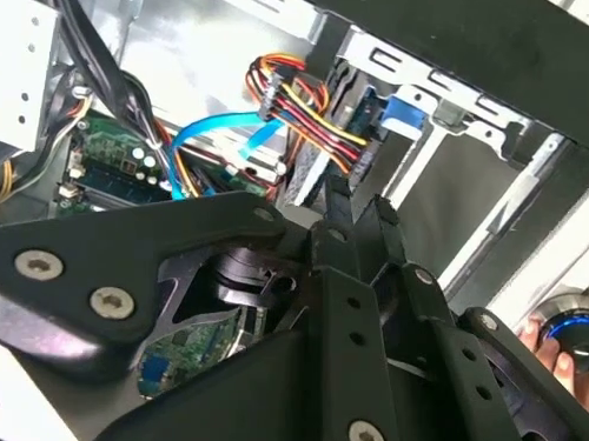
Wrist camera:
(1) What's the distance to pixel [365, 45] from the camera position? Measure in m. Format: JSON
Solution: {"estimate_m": 0.169}
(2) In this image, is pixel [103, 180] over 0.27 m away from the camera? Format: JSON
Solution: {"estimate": true}
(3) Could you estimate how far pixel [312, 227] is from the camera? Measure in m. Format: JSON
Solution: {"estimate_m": 0.123}
